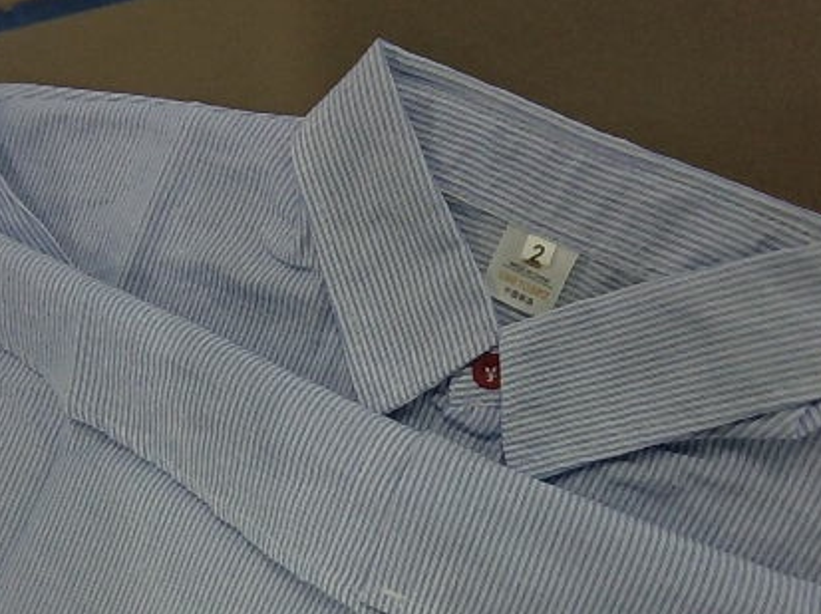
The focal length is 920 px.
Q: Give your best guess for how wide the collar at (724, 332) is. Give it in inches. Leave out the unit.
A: 3.7
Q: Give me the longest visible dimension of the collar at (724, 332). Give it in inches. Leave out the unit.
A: 6.7
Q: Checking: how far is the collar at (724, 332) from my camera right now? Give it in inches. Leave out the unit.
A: 10.6
